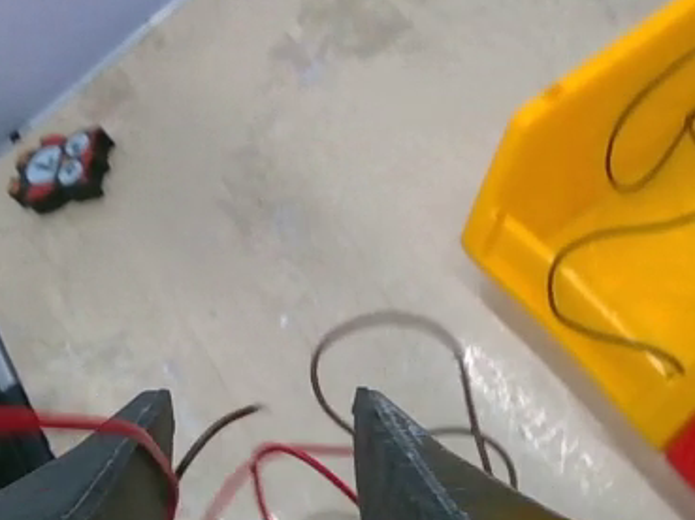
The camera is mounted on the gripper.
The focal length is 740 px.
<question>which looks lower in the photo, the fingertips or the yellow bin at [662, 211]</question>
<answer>The fingertips.</answer>
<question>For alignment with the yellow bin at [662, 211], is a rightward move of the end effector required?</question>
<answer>Yes.</answer>
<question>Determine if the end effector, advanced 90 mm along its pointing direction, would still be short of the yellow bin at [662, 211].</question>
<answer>Yes.</answer>
